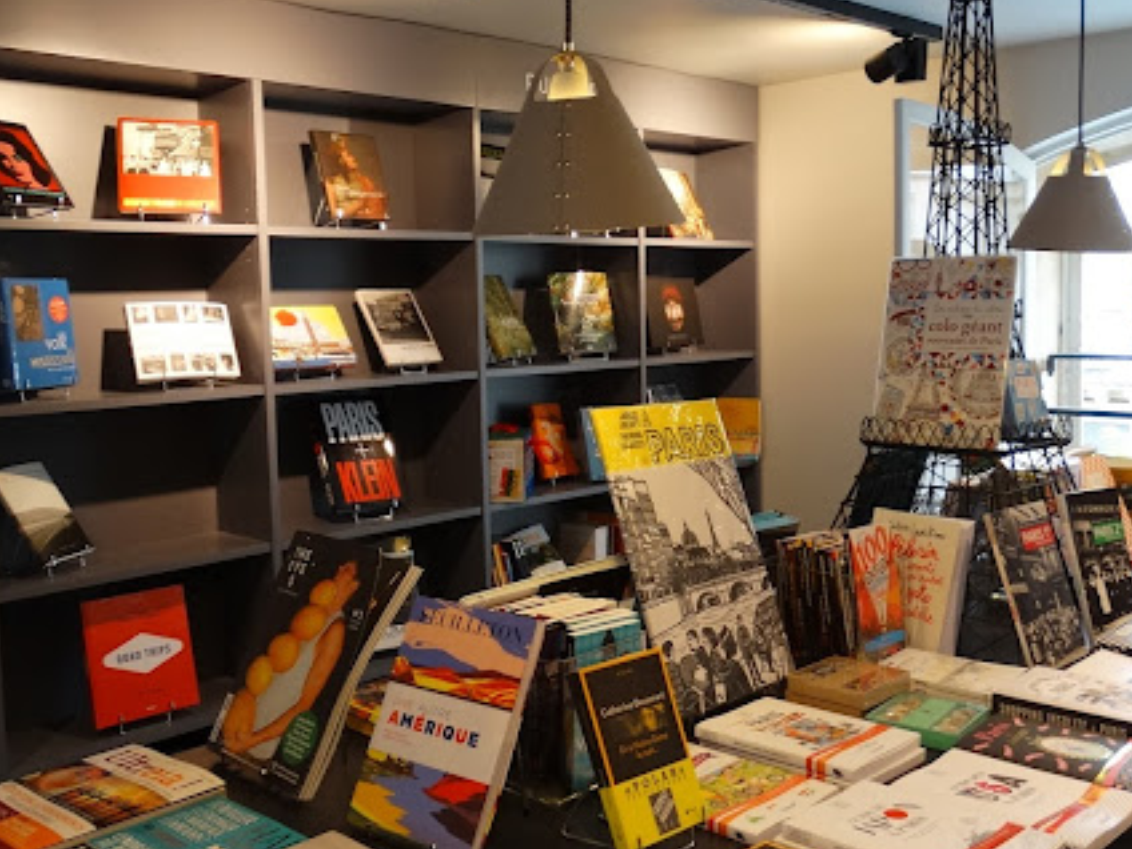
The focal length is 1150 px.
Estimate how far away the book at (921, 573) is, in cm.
196.1
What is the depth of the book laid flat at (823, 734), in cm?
155.5
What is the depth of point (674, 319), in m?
4.715
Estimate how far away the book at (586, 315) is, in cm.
429.3
